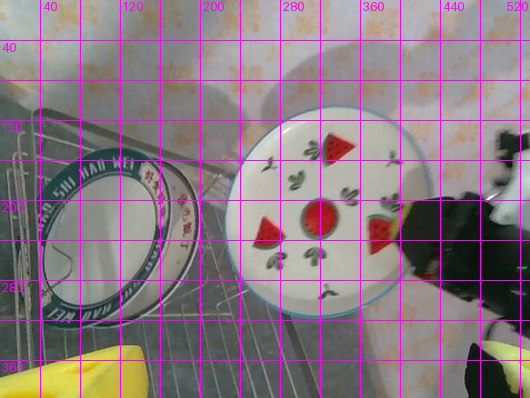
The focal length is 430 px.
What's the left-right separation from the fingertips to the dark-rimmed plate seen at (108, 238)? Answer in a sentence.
To be in line with the dark-rimmed plate seen at (108, 238), the fingertips should slide 19.1cm left.
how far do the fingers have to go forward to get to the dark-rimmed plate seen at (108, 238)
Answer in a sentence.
Ignoring sideways offset, the dark-rimmed plate seen at (108, 238) is ahead of the fingertips along the gripper's pointing direction by 28.8cm.
